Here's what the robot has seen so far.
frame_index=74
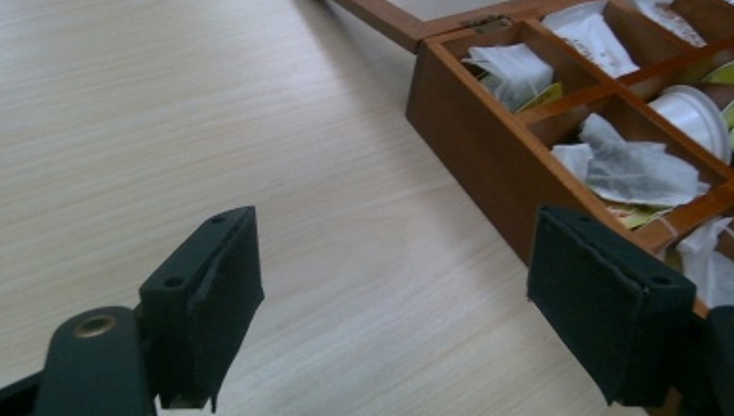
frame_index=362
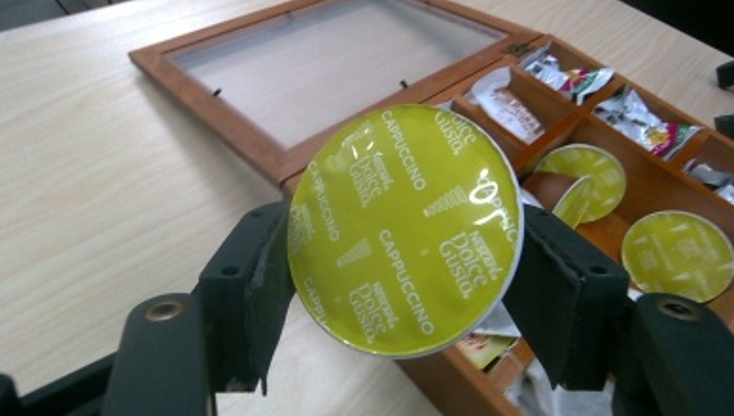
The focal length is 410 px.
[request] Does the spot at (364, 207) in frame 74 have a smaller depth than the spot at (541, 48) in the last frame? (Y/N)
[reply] Y
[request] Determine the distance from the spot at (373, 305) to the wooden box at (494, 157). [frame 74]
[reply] 0.083 metres
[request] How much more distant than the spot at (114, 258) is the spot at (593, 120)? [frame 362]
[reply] 0.051 metres
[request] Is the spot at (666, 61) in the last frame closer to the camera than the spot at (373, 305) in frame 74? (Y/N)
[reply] N
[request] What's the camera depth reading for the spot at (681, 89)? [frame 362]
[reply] 0.405 metres
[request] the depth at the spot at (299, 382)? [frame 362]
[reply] 0.196 metres
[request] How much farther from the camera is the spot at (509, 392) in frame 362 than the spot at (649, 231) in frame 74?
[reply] 0.027 metres
